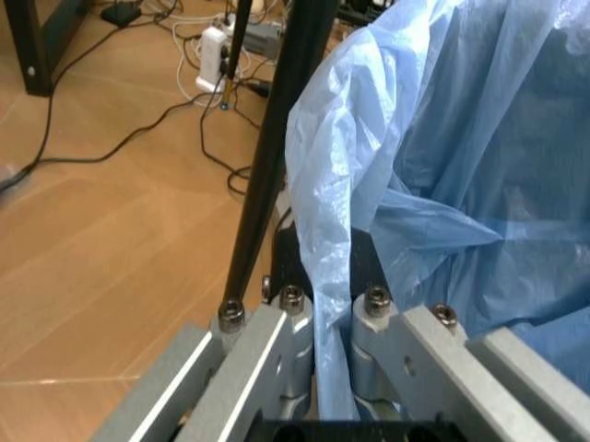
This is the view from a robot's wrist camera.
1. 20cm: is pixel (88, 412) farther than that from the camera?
yes
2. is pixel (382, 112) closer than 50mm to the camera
no
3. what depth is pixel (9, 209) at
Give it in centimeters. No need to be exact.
about 63cm
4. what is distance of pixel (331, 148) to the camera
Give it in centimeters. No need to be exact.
about 10cm
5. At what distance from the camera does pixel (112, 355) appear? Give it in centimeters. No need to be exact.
about 54cm
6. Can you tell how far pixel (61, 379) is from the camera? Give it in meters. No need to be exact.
about 0.49m
